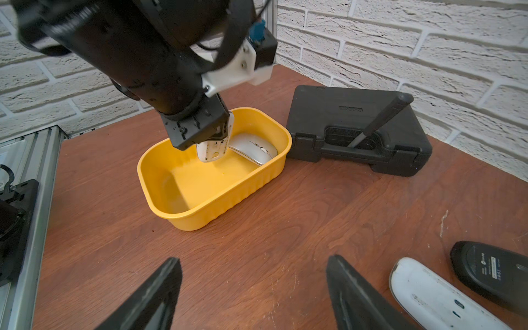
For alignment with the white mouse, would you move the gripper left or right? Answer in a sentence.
Relative to my fingers, the white mouse is on my left.
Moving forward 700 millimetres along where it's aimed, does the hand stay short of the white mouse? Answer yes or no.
No.
